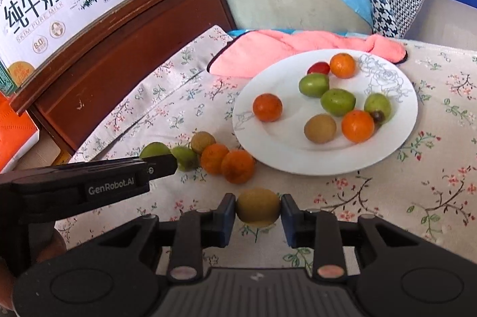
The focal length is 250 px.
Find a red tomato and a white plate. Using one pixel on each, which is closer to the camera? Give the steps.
Red tomato: at (320, 67), depth ≈ 28.7 cm
White plate: at (279, 144), depth ≈ 24.0 cm
Comparison: 24.0 < 28.7
Closer: white plate
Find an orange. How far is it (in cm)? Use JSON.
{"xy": [357, 126], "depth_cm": 20.3}
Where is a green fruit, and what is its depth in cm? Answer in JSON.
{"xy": [337, 102], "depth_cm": 23.5}
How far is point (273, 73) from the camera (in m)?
0.32
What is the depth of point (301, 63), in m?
0.32
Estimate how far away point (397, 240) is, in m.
0.07
